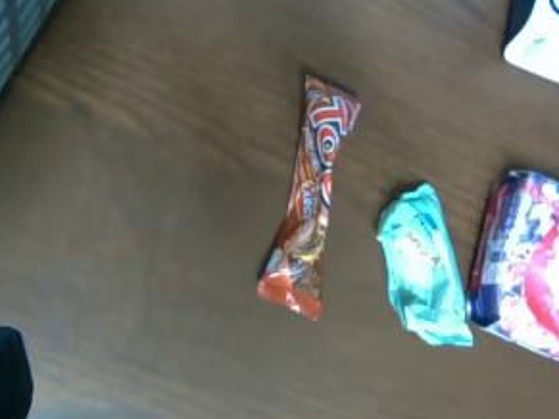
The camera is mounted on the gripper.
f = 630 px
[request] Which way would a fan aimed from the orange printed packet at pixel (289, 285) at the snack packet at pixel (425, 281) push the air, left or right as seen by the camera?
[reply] Right
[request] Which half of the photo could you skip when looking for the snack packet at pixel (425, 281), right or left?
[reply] Left
